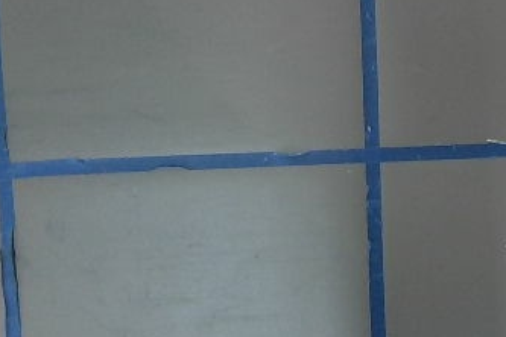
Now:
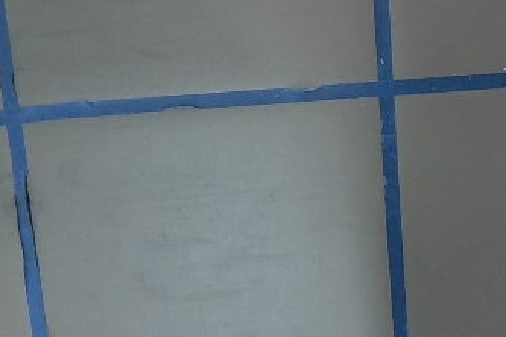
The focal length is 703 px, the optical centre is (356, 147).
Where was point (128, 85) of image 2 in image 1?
[119, 145]
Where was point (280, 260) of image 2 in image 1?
[263, 321]
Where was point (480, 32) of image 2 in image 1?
[465, 104]
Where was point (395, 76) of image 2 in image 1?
[382, 144]
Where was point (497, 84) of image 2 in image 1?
[480, 154]
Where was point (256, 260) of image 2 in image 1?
[238, 321]
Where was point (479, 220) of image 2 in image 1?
[460, 287]
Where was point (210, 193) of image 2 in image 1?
[196, 253]
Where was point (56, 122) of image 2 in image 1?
[47, 178]
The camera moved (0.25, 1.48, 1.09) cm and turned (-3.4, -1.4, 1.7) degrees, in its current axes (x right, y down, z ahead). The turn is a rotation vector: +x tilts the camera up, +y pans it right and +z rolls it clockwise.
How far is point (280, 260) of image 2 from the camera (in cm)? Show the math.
In image 1: (263, 321)
Lens distortion: small
With the camera's turn undone = (263, 321) rotated by (3.4, 1.4, -1.7) degrees = (286, 279)
Parallax in y = 279 - 260 = 19 px
Pixels from centre = 279 - 147 = 132 px
Depth = (focal length × move down - pixels from centre × move ahead) / parallax = (703 × 1.48 - 132 × 1.09) / 19 = (1040.44 - 143.88) / 19 = 896.56 / 19 = 47.2 cm
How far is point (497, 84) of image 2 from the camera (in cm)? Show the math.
In image 1: (480, 154)
Lens distortion: small
With the camera's turn undone = (480, 154) rotated by (3.4, 1.4, -1.7) degrees = (498, 108)
Parallax in y = 108 - 84 = 24 px
Pixels from centre = 108 - 147 = -39 px
Depth = (focal length × move down - pixels from centre × move ahead) / parallax = (703 × 1.48 - (-39) × 1.09) / 24 = (1040.44 - (-42.51)) / 24 = 1082.95 / 24 = 45.1 cm
